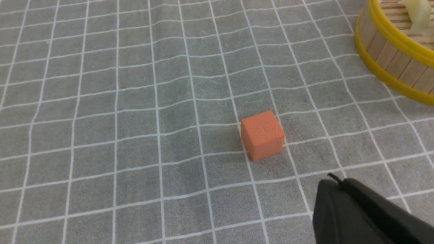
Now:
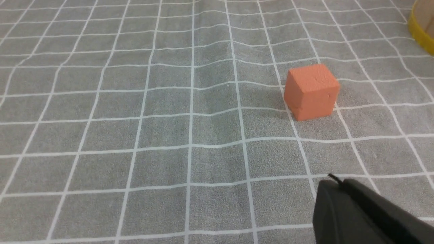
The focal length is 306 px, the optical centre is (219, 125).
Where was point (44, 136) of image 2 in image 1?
[31, 203]
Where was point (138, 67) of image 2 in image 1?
[106, 116]
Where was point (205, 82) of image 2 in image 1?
[170, 126]
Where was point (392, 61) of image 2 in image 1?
[337, 85]
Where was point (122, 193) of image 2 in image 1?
out of view
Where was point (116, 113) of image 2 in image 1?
[92, 170]
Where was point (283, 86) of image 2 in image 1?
[240, 124]
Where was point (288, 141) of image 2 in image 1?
[245, 186]
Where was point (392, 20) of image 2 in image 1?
[339, 33]
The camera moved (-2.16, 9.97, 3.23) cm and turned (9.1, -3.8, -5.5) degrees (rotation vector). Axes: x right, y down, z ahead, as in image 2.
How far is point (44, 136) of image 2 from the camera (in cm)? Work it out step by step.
Match in image 1: (31, 203)
Lens distortion: small
With the camera's turn undone = (31, 203) rotated by (-9.1, 3.8, 5.5) degrees = (41, 235)
Shift in y = 235 - 136 = 99 px
Pixels from centre = 235 - 125 = 110 px
Depth = (focal length * move down - pixels from centre * move ahead) / shift = (306 * 9.97 - 110 * 3.23) / 99 = (3050.82 - 355.3) / 99 = 2695.52 / 99 = 27.2 cm
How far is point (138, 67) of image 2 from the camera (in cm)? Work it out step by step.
Match in image 1: (106, 116)
Lens distortion: small
With the camera's turn undone = (106, 116) rotated by (-9.1, 3.8, 5.5) degrees = (127, 155)
Shift in y = 155 - 67 = 88 px
Pixels from centre = 155 - 125 = 30 px
Depth = (focal length * move down - pixels from centre * move ahead) / shift = (306 * 9.97 - 30 * 3.23) / 88 = (3050.82 - 96.9) / 88 = 2953.92 / 88 = 33.6 cm
